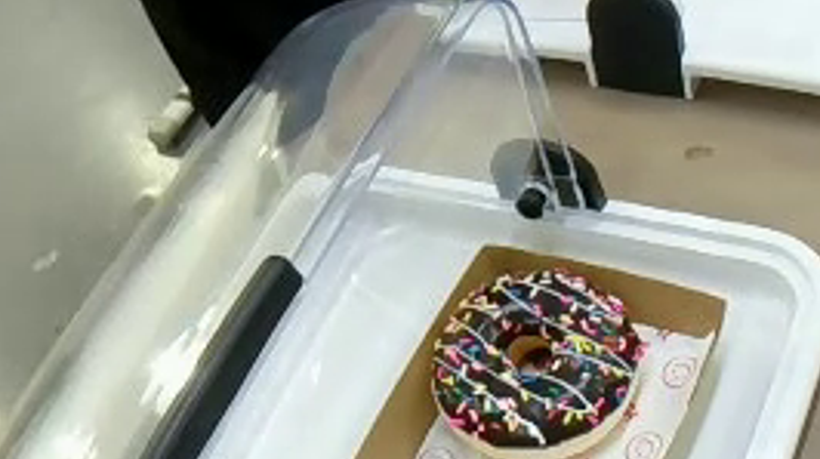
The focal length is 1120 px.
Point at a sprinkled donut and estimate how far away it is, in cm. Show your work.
Position in the image: (541, 352)
Edges: (484, 452), (587, 280)
Span in pixels = √((587 - 484)² + (452 - 280)²) = 200 px
Actual span ≈ 9.2 cm
Depth = focal length · actual span / span in pixels = 1120 · 9.2 / 200 = 51.5 cm
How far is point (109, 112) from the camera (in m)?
2.19
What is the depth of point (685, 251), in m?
0.53
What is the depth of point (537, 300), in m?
0.51
